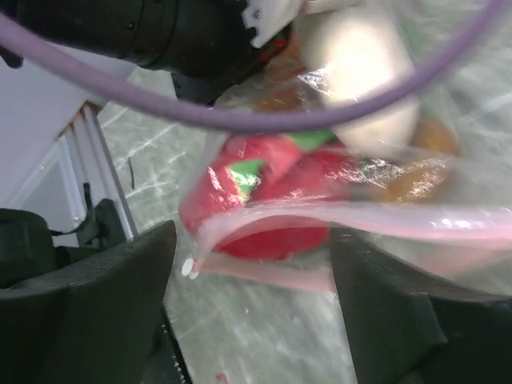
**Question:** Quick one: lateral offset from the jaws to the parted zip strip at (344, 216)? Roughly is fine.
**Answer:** 5 centimetres to the right

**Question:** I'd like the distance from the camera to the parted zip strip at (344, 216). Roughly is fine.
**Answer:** 16 centimetres

